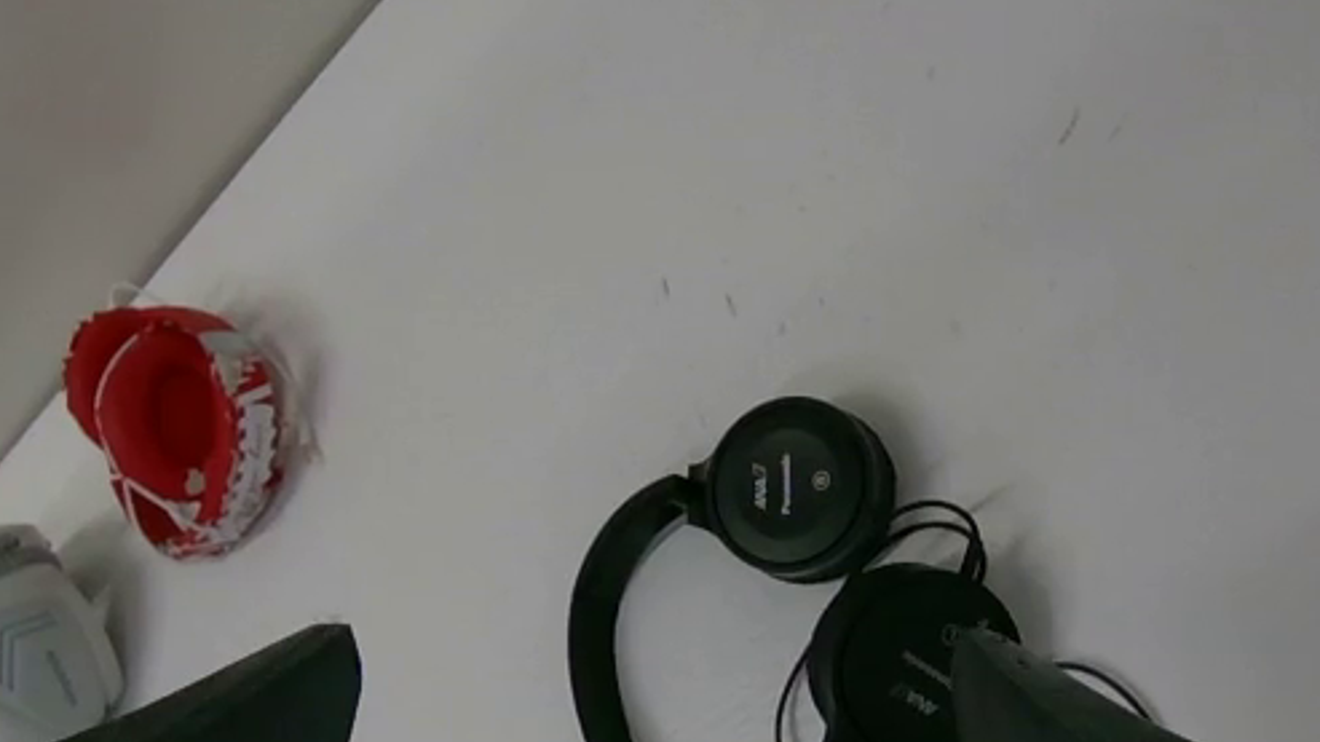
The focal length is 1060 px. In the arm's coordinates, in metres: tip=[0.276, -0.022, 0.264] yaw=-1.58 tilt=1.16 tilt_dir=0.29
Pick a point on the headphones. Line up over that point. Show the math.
Headphones: at (748, 660)
Going straight down, the gripper lands at: (1094, 698)
Error right in the picture ≈ -0.132 m
Error up in the picture ≈ 0.017 m
Picture right, in the arm's axes = (cos(yaw), sin(yaw)) = (cos(-1.58), sin(-1.58)) = (-0.009, -1.000)
Picture up, in the arm's axes = (-sin(yaw), cos(yaw)) = (1.000, -0.009)
Move = error right * picture right + error up * picture up = -0.132 * (-0.009, -1.000) + 0.017 * (1.000, -0.009) = (0.018, 0.132) m
Target = tip + move = (0.276, -0.022) + (0.018, 0.132) = (0.294, 0.110) m
Length of the move = sqrt(0.018^2 + 0.132^2) = 0.133 m
Lined up to begin with (within 0.02 m)? 0.133 >= 0.02, so no
